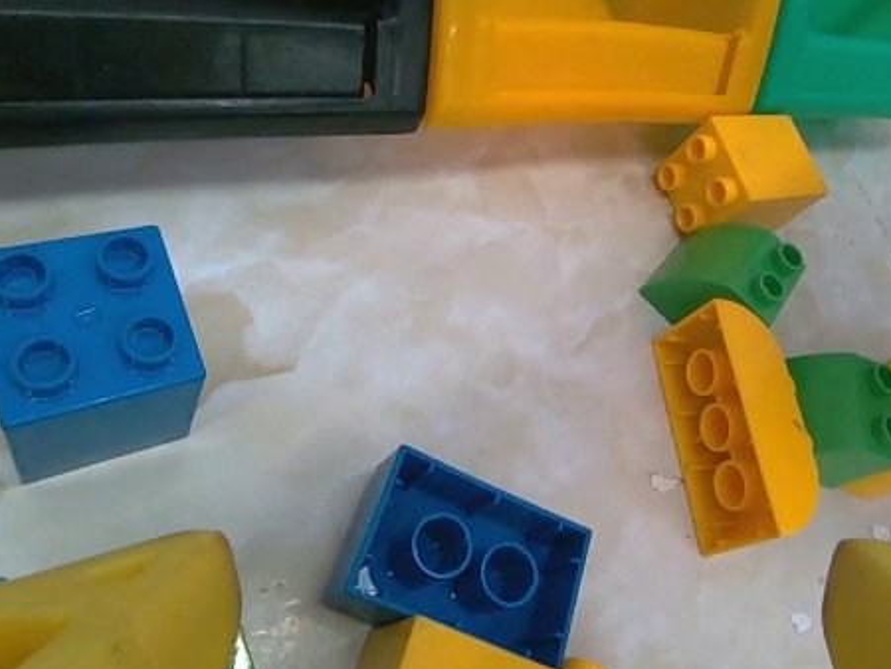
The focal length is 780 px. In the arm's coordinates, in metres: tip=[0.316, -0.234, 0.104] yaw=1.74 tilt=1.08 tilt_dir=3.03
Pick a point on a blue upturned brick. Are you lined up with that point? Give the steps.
Blue upturned brick: at (466, 553)
Where the gripper would land, going straight down: (334, 654)
Offset right in the image ~ 0.019 m
Offset up in the image ~ 0.018 m
Image right, in the arm's axes = (cos(yaw), sin(yaw)) = (cos(1.74), sin(1.74)) = (-0.168, 0.986)
Image up, in the arm's axes = (-sin(yaw), cos(yaw)) = (-0.986, -0.168)
Move = offset right * image right + offset up * image up = 0.019 * (-0.168, 0.986) + 0.018 * (-0.986, -0.168) = (-0.021, 0.016) m
New position = tip + move = (0.316, -0.234) + (-0.021, 0.016) = (0.295, -0.218) m
Distance to move = sqrt((-0.021)**2 + 0.016**2) = 0.026 m
Lined up (within 0.02 m)? 0.026 >= 0.02, so no
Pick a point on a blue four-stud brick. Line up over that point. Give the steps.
Blue four-stud brick: at (84, 345)
Where the gripper would land, going straight down: (334, 654)
Offset right in the image ~ -0.059 m
Offset up in the image ~ 0.040 m
Image right, in the arm's axes = (cos(yaw), sin(yaw)) = (cos(1.74), sin(1.74)) = (-0.168, 0.986)
Image up, in the arm's axes = (-sin(yaw), cos(yaw)) = (-0.986, -0.168)
Move = offset right * image right + offset up * image up = -0.059 * (-0.168, 0.986) + 0.040 * (-0.986, -0.168) = (-0.030, -0.065) m
New position = tip + move = (0.316, -0.234) + (-0.030, -0.065) = (0.286, -0.299) m
Distance to move = sqrt((-0.030)**2 + (-0.065)**2) = 0.072 m
Lined up before moving (within 0.02 m)? 0.072 >= 0.02, so no
